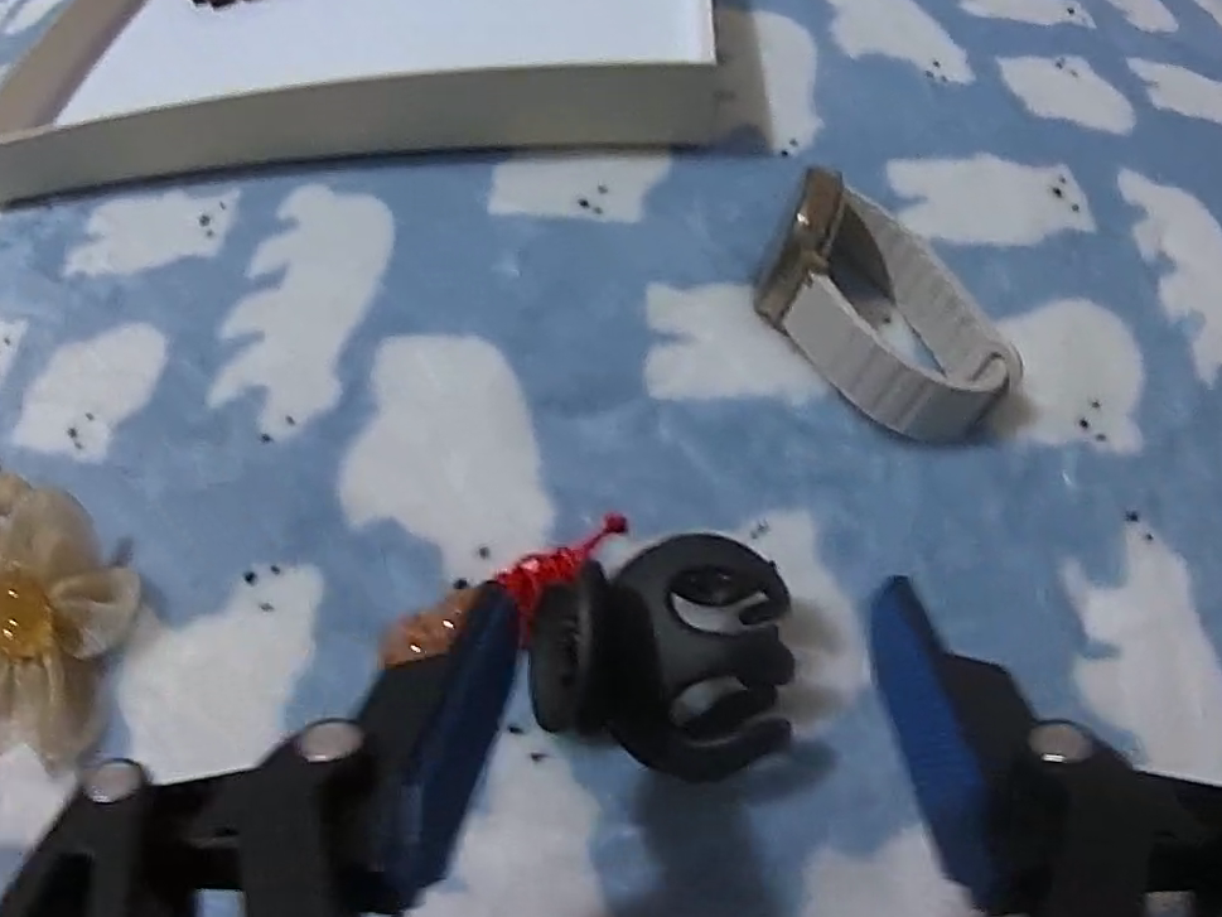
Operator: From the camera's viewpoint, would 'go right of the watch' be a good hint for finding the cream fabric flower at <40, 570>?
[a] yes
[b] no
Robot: b
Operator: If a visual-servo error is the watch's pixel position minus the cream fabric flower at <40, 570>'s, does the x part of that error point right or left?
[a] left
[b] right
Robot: b
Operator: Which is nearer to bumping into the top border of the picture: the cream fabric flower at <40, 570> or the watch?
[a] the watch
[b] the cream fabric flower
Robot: a
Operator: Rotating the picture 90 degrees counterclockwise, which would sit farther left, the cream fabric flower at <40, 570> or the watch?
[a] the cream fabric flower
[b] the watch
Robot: b
